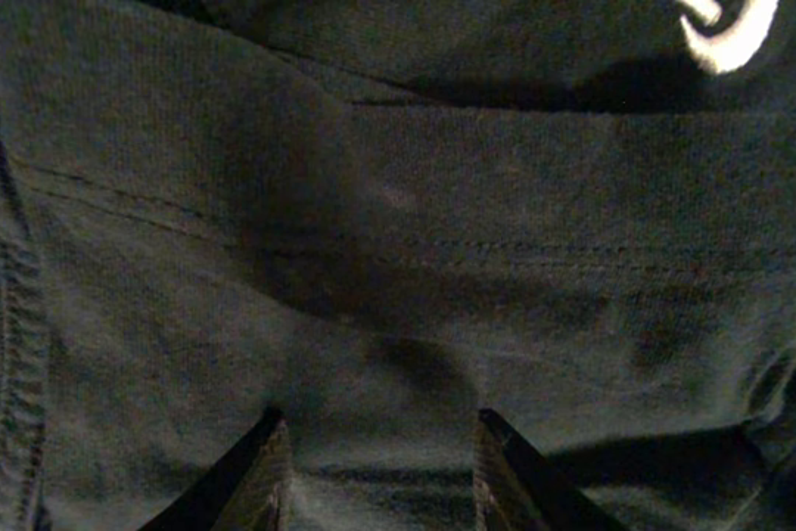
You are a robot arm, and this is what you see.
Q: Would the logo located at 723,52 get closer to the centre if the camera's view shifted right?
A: Yes
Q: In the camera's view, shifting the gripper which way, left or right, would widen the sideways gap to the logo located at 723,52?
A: Left
